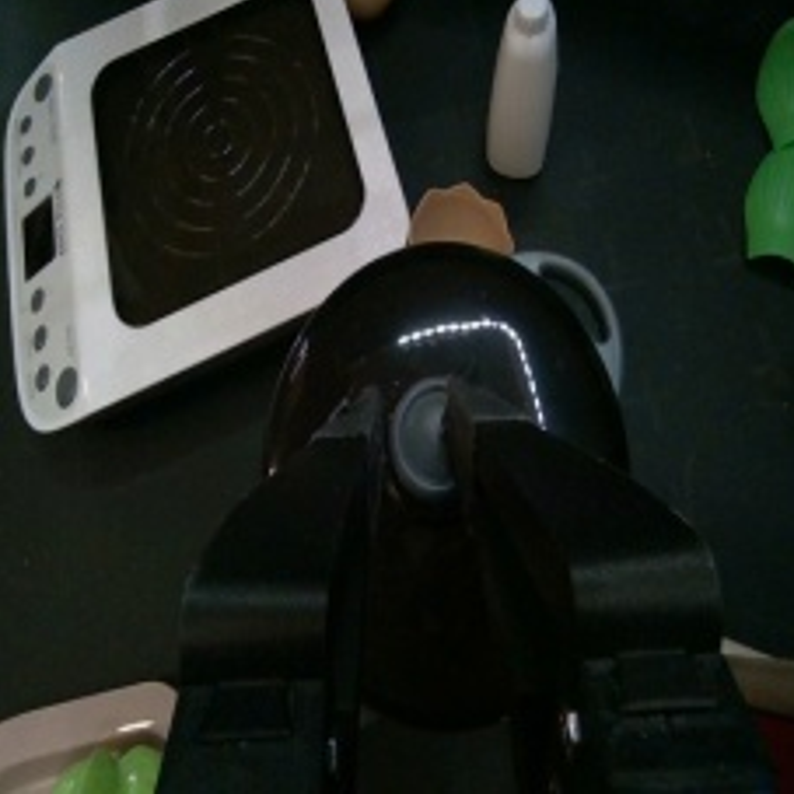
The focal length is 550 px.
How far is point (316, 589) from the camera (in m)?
0.072
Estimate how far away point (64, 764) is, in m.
0.215
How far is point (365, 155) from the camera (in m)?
0.247
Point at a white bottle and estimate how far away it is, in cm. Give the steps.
Location: (522, 92)
Edge pixels: (495, 70), (553, 79)
Span in the image = √((553 − 495)² + (79 − 70)²) = 59 px
True span ≈ 2.5 cm
Distance = focal length × true span / span in the image = 550 × 2.5 / 59 = 23.3 cm
